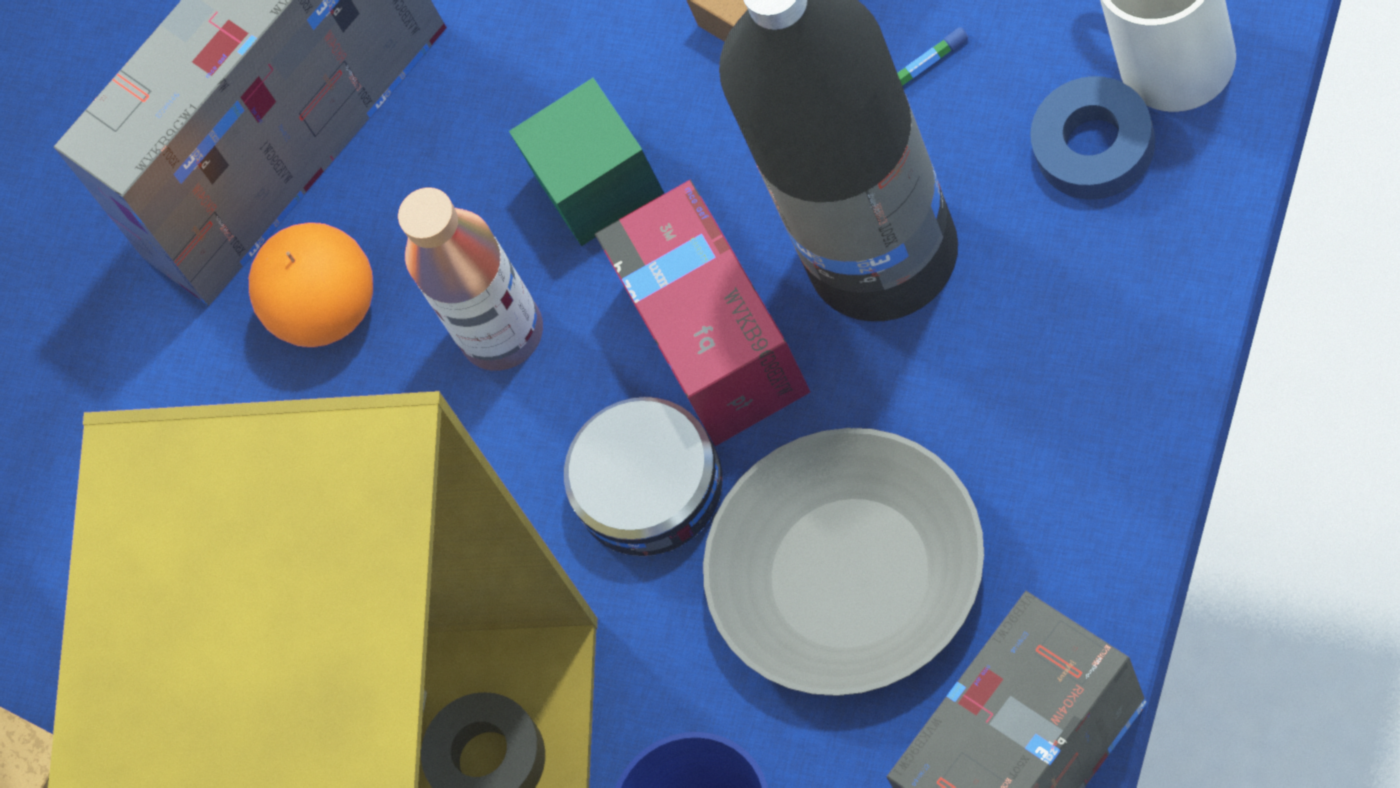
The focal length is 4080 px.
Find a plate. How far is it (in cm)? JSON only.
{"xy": [843, 561], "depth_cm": 224.7}
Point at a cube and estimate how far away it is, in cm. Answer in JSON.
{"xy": [587, 161], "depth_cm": 232.0}
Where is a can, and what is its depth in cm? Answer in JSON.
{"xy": [643, 476], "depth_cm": 225.9}
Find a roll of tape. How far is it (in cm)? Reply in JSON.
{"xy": [473, 723], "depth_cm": 223.5}
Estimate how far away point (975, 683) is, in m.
2.13
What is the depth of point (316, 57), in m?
2.35
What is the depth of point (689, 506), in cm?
224.8
